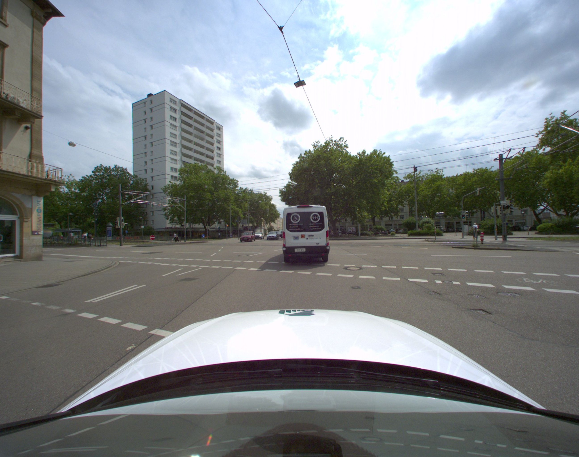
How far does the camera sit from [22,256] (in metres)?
12.1

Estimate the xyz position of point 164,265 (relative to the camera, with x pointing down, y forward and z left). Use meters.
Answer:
(1.90, 10.84, 6.46)

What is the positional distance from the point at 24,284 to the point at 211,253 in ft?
28.7

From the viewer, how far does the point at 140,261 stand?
12.7 metres

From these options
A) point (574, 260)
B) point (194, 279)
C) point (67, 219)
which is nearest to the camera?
point (194, 279)

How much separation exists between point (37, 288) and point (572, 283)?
1520 centimetres

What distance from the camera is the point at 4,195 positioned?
1129cm

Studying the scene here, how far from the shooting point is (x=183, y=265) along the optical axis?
1056 cm

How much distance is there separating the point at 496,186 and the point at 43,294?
7933cm

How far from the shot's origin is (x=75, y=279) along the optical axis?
8387 mm

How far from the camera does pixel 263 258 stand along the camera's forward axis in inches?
459

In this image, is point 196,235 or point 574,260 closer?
point 574,260

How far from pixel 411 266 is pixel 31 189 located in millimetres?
20234

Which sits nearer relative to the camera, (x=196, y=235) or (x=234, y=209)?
(x=234, y=209)

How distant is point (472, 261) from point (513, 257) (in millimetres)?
2187

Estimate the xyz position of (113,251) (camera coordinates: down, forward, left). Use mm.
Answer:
(2399, 21519, 17875)

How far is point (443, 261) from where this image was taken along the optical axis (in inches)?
343

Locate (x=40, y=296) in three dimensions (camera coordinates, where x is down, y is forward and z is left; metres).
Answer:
(1.80, 5.72, 6.68)

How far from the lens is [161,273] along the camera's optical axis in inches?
343

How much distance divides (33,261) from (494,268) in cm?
2229

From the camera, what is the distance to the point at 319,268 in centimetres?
824

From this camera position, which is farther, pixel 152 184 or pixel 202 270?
pixel 152 184

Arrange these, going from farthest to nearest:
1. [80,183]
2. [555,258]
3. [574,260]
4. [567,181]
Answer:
[80,183] > [567,181] > [555,258] > [574,260]
